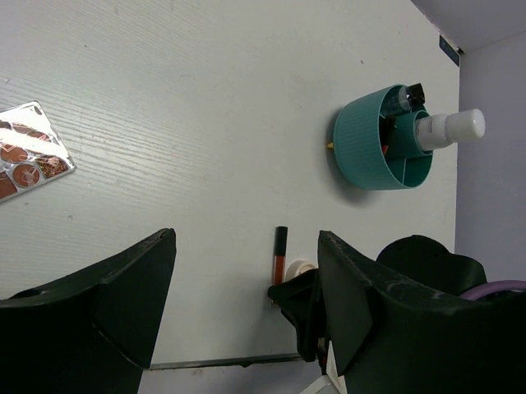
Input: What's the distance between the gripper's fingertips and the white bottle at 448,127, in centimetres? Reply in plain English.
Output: The white bottle at 448,127 sits 35.8 cm from the gripper's fingertips.
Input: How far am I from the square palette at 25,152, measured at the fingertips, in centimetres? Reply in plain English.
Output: The gap between the jaw tips and the square palette at 25,152 is about 23.2 cm.
